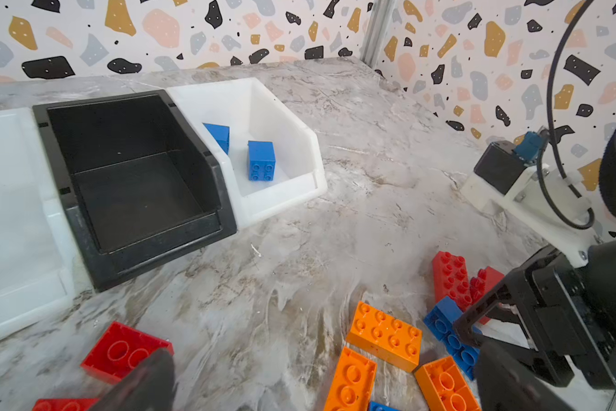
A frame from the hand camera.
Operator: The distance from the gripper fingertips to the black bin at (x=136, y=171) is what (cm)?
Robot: Looks like 35.6 centimetres.
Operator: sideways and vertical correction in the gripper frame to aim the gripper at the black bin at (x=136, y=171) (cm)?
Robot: Move the gripper 21.8 centimetres to the left and 5.3 centimetres down.
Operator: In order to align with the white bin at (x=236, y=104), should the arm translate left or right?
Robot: Hmm, left.
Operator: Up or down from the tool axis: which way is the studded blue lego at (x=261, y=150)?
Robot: Go down.
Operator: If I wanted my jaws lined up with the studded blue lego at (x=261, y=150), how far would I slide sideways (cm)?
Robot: Best guess: 7.5 centimetres to the left.
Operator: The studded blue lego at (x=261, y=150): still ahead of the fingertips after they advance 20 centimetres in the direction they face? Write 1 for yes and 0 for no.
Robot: 1
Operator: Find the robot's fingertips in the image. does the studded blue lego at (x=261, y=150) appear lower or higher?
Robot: The studded blue lego at (x=261, y=150) is higher in the image.
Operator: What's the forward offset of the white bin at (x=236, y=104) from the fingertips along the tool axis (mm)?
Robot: 371 millimetres more.
